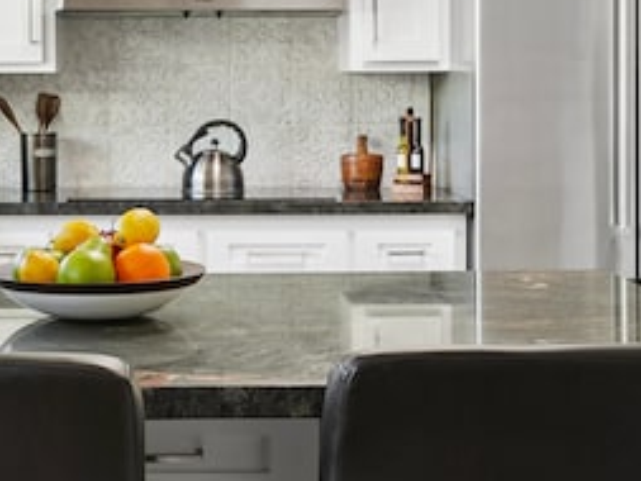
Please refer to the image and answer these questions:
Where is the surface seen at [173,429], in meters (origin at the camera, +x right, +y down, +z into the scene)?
(-0.18, 0.23, 1.90)

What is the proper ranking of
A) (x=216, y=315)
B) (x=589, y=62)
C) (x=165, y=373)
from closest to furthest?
(x=165, y=373) → (x=216, y=315) → (x=589, y=62)

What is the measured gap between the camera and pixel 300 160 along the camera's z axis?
538cm

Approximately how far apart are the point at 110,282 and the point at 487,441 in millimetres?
755

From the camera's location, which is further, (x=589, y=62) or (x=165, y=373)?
(x=589, y=62)

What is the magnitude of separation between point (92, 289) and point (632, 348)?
2.66 ft

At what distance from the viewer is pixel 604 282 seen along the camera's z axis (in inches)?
103

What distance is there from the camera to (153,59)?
531cm

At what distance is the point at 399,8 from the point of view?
494 centimetres

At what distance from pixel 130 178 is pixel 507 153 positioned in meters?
1.40

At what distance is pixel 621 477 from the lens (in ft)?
4.77

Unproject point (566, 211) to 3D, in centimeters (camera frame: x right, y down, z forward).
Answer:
(70, -8, 458)

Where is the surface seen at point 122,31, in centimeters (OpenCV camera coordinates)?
(-67, -71, 529)

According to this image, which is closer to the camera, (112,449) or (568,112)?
(112,449)

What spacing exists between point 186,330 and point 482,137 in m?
2.62

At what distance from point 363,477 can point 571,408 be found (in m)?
0.20

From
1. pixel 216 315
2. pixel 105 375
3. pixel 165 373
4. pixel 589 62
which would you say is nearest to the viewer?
pixel 105 375

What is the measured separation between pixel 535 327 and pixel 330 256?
270 centimetres

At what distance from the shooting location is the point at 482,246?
4612 mm

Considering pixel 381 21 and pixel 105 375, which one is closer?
pixel 105 375

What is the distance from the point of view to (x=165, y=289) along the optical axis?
6.76 feet

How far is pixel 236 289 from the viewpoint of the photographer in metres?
2.50

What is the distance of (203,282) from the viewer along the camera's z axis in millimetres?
2633
